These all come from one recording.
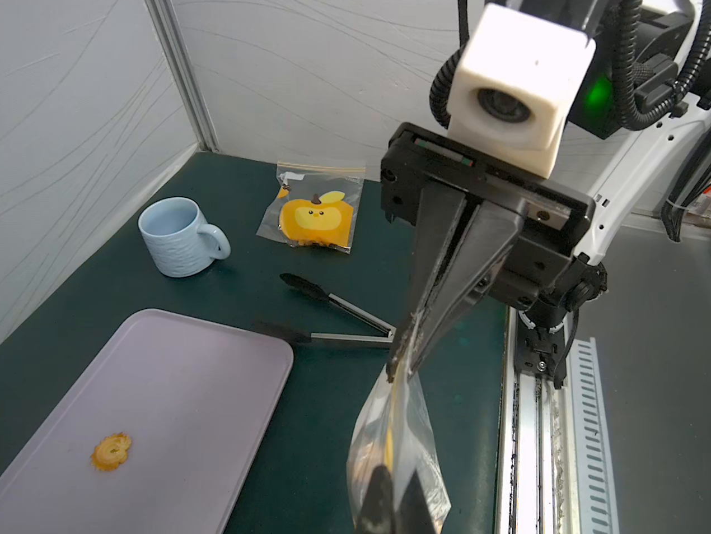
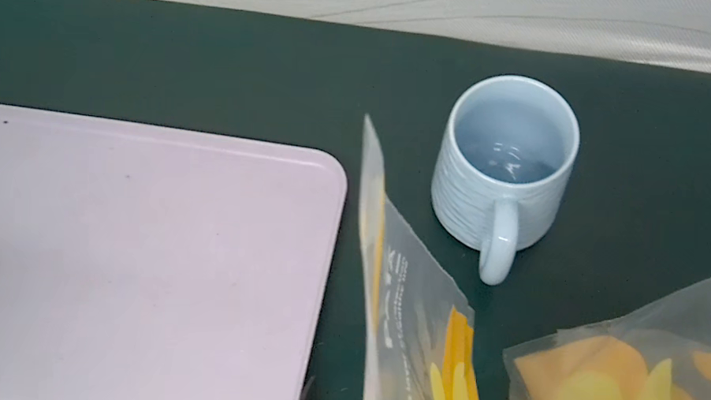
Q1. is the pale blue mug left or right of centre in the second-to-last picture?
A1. left

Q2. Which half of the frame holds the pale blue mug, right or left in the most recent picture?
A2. right

